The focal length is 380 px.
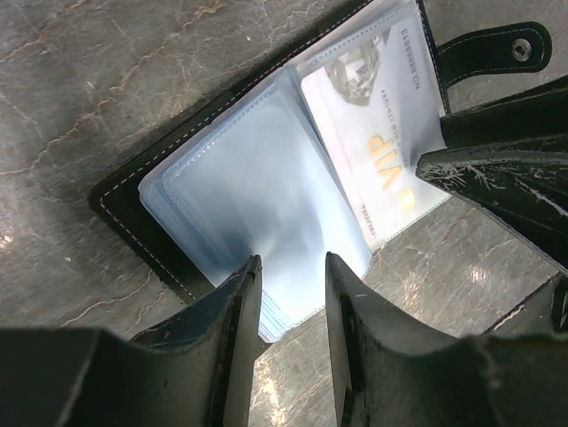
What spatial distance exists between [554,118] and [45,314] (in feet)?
0.654

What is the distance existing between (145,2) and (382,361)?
0.392 feet

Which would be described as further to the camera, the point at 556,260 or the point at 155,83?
the point at 556,260

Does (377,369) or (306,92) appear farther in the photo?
(306,92)

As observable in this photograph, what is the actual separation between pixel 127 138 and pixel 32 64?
0.031m

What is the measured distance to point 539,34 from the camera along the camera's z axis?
14.7cm

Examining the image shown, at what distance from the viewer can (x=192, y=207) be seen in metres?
0.129

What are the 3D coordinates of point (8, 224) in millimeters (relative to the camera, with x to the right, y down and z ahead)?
(-81, 3, 112)

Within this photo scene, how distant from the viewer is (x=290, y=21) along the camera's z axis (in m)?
0.139

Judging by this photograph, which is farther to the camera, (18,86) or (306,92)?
(306,92)

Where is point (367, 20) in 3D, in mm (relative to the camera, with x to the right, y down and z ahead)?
(33, -75, 145)

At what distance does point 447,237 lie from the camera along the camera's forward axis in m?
0.228

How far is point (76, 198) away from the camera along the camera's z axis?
119 mm

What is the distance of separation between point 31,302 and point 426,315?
0.213 metres

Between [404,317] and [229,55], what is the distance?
10.3cm

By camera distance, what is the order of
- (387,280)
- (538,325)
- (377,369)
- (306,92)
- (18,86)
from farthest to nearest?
(538,325) → (387,280) → (306,92) → (18,86) → (377,369)

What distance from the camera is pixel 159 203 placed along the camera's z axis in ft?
0.406

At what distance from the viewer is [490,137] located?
0.164 m

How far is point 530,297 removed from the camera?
12.43 inches

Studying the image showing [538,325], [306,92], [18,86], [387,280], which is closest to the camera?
[18,86]

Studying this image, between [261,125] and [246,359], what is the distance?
0.077 meters

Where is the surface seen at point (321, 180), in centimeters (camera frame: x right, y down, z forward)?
(1.5, -1.3, 15.3)

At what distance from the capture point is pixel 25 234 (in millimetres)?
115
